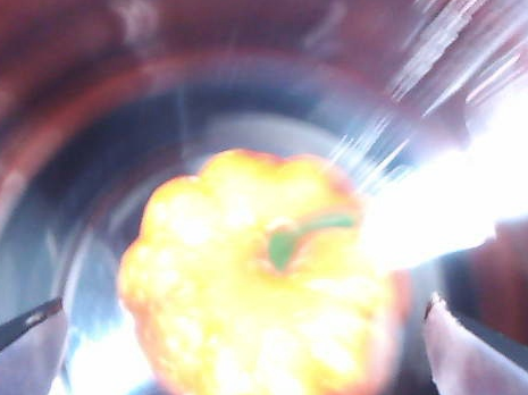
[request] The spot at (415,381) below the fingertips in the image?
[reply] yes
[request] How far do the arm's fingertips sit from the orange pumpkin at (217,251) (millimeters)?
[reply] 18
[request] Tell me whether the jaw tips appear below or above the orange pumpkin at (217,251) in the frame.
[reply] below
